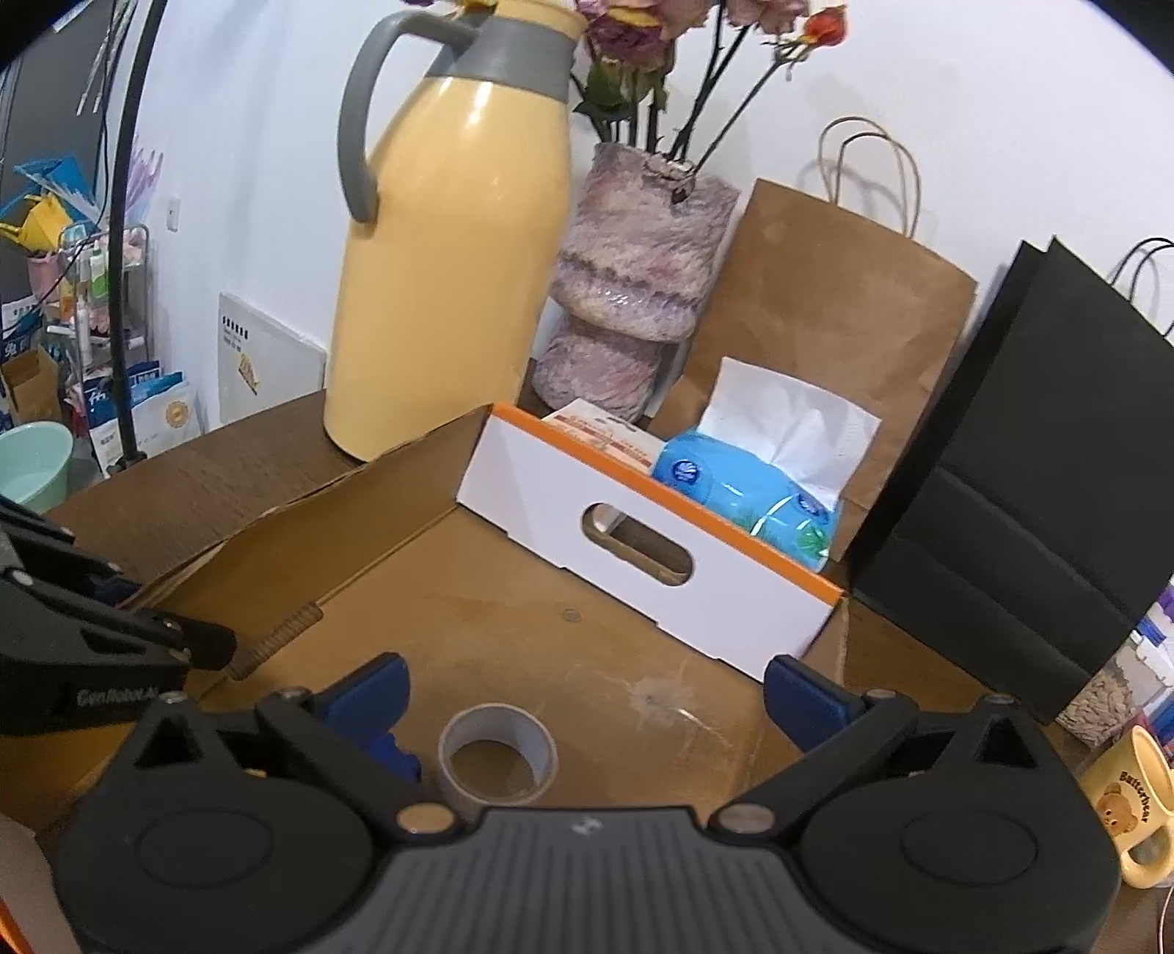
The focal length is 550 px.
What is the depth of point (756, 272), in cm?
41.1
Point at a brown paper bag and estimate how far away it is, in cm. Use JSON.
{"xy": [829, 299], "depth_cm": 38.1}
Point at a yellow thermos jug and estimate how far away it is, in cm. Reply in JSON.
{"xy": [458, 200], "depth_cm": 24.8}
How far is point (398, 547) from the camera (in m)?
0.29
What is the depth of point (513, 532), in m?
0.33
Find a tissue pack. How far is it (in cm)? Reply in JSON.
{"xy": [719, 475], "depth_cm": 36.0}
